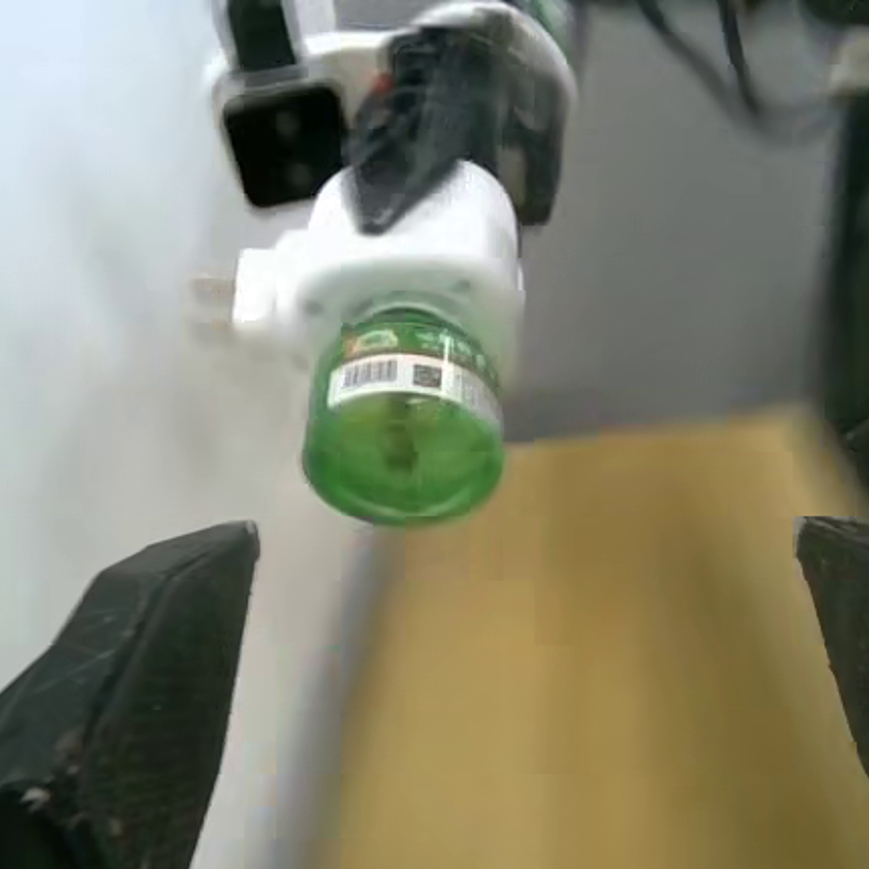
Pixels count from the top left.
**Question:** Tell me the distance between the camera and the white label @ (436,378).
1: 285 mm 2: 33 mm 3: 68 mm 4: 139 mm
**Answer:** 4

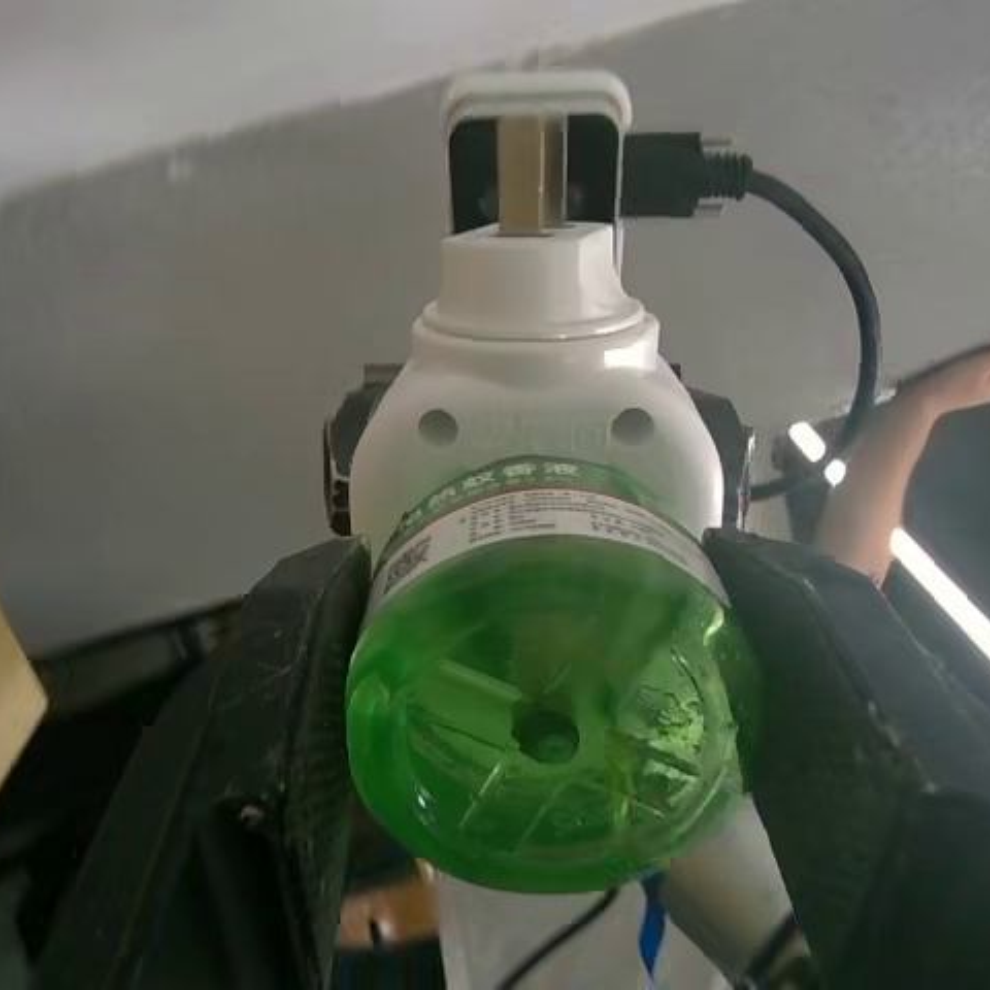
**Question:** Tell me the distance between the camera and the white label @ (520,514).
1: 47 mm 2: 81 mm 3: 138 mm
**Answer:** 2

